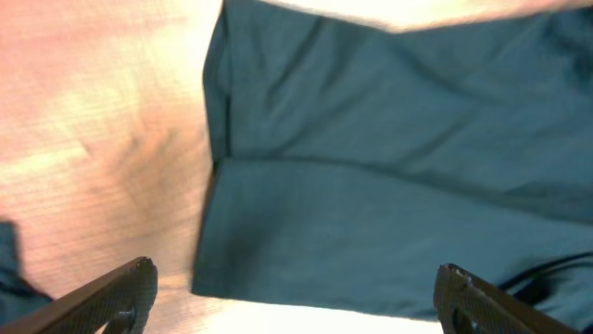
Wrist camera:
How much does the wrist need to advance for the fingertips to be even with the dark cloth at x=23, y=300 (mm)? 91 mm
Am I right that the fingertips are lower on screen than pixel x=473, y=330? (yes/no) no
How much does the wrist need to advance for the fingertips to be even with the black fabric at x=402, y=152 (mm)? 193 mm
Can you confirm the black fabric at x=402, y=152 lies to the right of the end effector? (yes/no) yes
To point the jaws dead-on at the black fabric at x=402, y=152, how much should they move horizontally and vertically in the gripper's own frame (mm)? right 100 mm, down 40 mm
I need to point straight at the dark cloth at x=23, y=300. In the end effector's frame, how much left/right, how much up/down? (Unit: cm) left 21.2 cm, down 12.1 cm
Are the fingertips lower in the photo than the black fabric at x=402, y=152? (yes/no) yes
